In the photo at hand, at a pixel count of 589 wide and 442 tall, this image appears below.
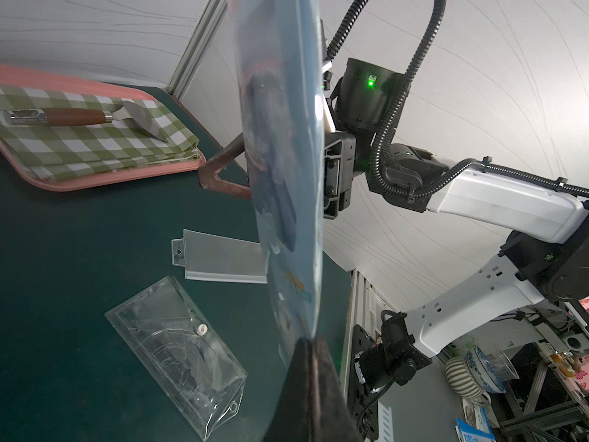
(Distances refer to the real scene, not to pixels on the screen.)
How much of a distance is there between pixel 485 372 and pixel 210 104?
1083 mm

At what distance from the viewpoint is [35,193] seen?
0.322 metres

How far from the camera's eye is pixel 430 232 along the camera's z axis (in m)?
0.671

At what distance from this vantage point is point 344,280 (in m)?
0.691

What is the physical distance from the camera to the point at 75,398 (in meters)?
0.241

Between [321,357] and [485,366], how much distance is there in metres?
0.930

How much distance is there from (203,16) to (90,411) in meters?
0.735

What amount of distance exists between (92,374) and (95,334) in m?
0.036

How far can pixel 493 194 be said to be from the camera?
0.271 m

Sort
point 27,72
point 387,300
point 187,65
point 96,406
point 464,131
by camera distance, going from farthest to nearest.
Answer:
point 387,300 > point 187,65 > point 464,131 > point 27,72 > point 96,406

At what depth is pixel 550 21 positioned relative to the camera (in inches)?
17.19

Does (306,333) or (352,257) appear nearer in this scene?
(306,333)

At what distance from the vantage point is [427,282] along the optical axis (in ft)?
2.389

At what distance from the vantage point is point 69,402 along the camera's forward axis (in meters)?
0.238

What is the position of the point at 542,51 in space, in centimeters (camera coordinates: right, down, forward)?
(49.5, -31.7, 45.4)

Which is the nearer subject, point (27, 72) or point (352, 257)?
point (27, 72)

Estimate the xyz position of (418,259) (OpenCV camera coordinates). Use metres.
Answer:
(0.364, 0.104, 0.708)

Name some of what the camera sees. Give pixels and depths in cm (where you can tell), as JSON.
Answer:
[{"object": "packet", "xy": [284, 172]}, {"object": "wooden-handled spatula", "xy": [85, 116], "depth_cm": 40.6}, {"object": "green checked cloth", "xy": [73, 149], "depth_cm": 37.8}, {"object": "pink tray", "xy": [73, 185], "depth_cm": 34.6}]
